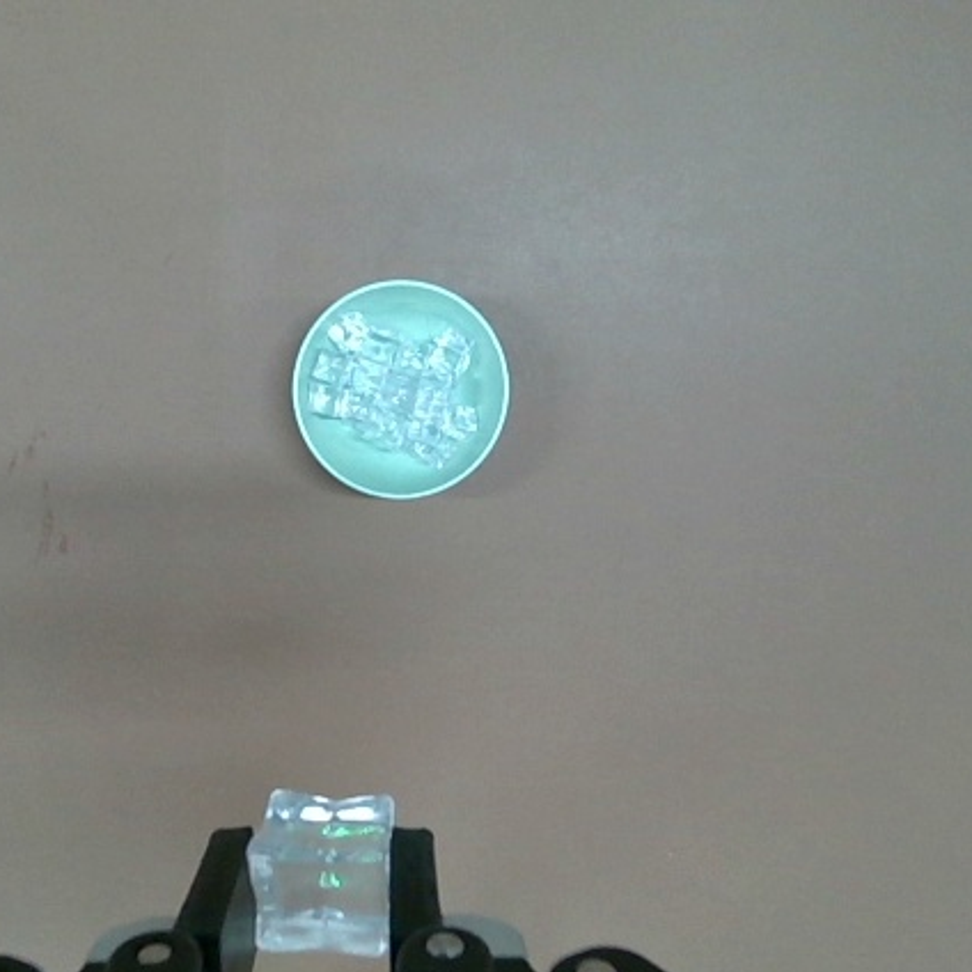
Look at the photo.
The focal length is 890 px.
### How wide is the pale green bowl, so I know how far to open the claw? Use inches. Tell me briefly.
Approximately 5.4 inches.

### Please report the distance between the lens and the ice at column 319, row 849. Use inches. Tell me briefly.
Roughly 6.0 inches from the viewpoint.

### How far away from the viewer does the pale green bowl sit? Use inches. Tell me briefly.
I'd estimate 22.5 inches.

